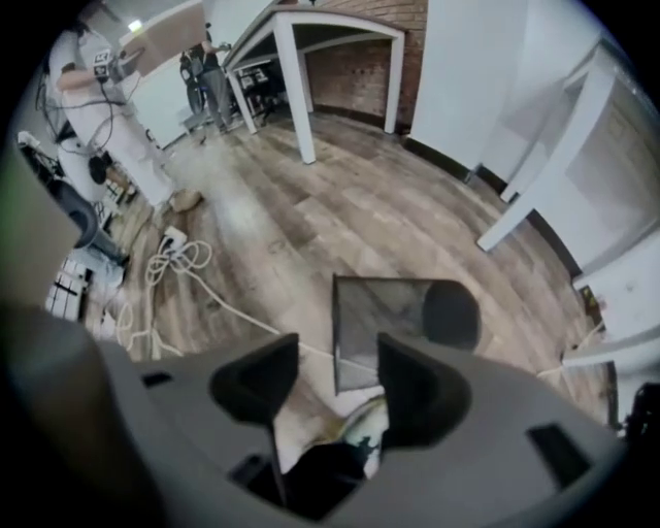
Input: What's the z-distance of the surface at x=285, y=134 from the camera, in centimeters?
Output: 108.7 cm
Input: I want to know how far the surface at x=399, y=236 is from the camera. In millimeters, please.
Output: 514 mm
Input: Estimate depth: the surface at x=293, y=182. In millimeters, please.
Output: 710 mm
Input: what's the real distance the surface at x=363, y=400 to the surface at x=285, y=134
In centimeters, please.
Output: 170.7 cm
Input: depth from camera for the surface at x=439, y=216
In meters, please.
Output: 0.547 m
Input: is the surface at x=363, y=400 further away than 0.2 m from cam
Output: yep
